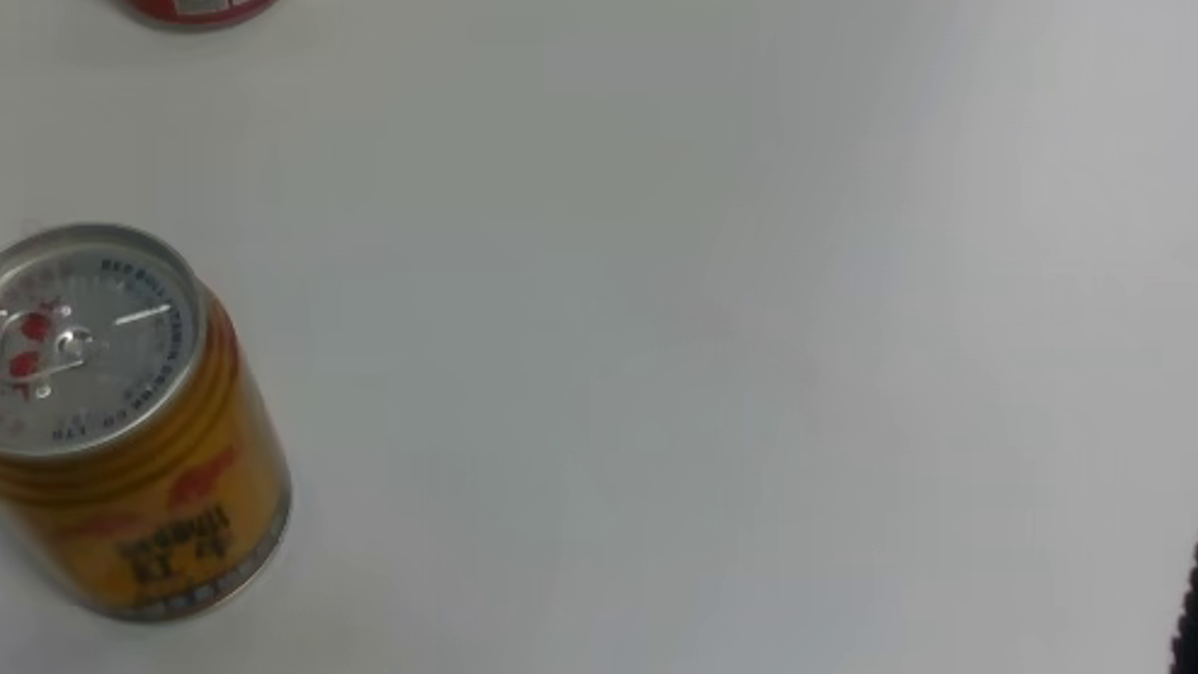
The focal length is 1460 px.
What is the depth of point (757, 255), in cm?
43.0
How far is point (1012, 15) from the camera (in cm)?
48.2
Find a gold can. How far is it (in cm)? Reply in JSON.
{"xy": [103, 413], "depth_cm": 29.8}
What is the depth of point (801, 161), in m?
0.451
